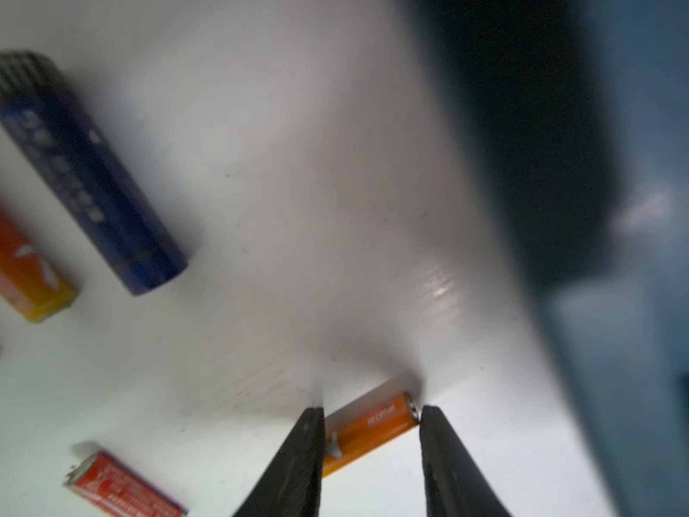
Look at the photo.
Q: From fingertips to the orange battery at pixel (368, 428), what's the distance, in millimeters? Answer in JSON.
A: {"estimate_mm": 4}
